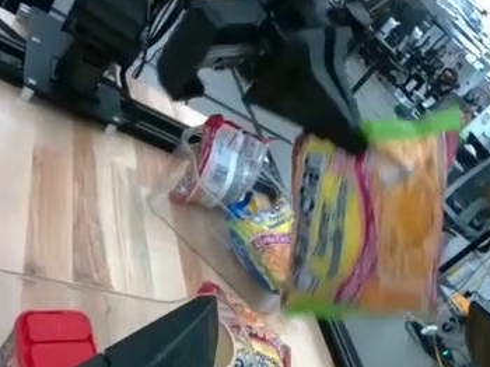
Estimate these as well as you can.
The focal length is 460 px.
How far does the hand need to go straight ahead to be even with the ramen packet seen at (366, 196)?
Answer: Roughly 18.6 cm.
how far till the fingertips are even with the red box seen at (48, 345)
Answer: Roughly 15.1 cm.
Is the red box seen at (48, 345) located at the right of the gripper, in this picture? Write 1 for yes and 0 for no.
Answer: 0
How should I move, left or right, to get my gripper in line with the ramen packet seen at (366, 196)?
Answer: Right.
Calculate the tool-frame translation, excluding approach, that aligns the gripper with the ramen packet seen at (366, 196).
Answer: Right 3.0 cm / down 2.0 cm.
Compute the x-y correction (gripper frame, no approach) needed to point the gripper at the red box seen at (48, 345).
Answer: Left 17.4 cm / down 10.9 cm.
